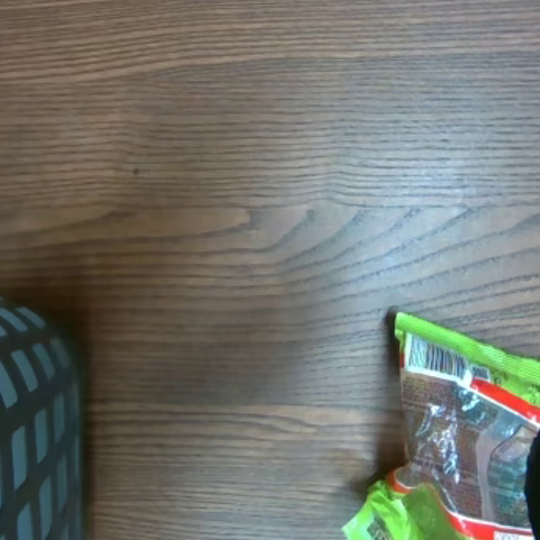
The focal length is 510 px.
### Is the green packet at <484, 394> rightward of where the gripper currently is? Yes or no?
Yes.

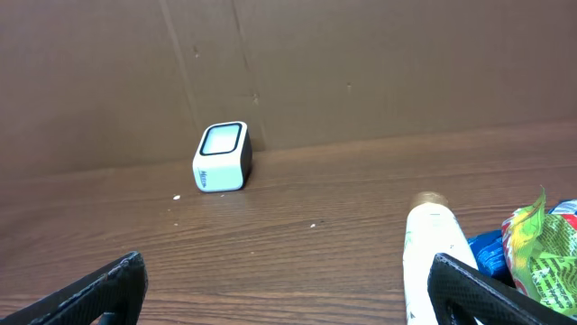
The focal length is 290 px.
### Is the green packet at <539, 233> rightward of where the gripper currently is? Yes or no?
Yes.

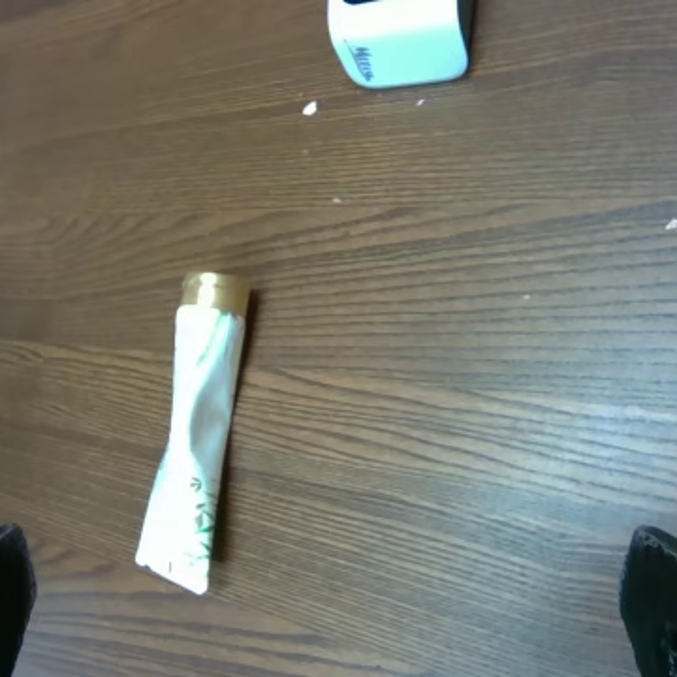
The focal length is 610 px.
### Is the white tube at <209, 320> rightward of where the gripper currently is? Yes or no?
No.

